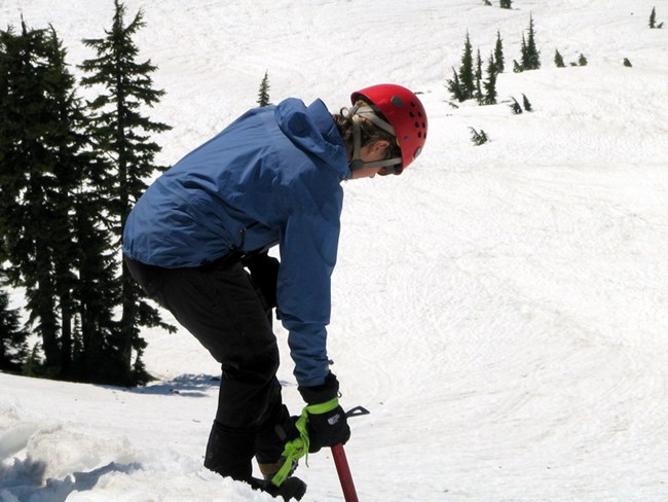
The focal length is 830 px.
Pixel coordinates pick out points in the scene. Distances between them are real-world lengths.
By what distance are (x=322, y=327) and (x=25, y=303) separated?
2361 centimetres

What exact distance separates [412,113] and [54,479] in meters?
2.36

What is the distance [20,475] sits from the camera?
3469mm

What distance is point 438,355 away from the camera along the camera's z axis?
720 inches

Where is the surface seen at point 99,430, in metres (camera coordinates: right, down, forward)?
(-2.18, 1.67, 7.73)

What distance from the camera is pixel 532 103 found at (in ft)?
116

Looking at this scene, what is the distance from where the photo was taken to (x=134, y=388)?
57.4 feet

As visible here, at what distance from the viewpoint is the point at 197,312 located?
402 centimetres

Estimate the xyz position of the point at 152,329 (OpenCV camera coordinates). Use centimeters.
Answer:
(-519, 225, 2378)

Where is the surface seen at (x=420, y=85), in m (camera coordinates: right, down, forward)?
(5.43, -10.31, 51.94)

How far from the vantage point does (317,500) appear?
17.3ft

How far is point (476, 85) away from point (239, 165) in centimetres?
4092

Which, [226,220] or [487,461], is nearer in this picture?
[226,220]

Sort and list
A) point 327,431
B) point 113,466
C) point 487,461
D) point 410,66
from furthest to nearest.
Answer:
point 410,66 > point 487,461 > point 327,431 > point 113,466

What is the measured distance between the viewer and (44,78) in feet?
61.3

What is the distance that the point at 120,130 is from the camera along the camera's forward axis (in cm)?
1961

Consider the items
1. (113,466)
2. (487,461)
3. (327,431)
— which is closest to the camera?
(113,466)

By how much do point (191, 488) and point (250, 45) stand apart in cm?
5883

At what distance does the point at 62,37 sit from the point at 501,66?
98.2 feet

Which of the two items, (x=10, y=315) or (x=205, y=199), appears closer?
(x=205, y=199)

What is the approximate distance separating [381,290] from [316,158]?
62.3ft

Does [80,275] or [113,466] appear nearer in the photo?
[113,466]

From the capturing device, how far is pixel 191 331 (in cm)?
414
